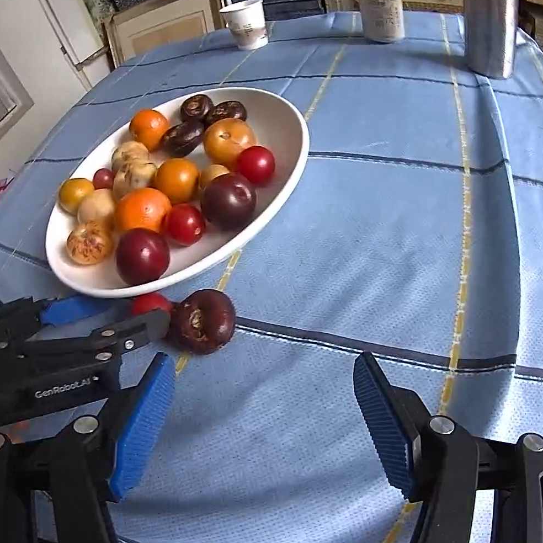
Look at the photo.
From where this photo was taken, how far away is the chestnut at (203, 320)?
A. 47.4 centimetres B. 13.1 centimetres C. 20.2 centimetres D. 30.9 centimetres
C. 20.2 centimetres
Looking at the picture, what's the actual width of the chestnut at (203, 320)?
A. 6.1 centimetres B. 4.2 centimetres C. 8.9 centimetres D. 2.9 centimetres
B. 4.2 centimetres
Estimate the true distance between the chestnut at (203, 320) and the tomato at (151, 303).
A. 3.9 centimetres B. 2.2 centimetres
A. 3.9 centimetres
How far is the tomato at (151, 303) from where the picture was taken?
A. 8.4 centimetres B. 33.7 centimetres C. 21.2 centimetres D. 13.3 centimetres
C. 21.2 centimetres
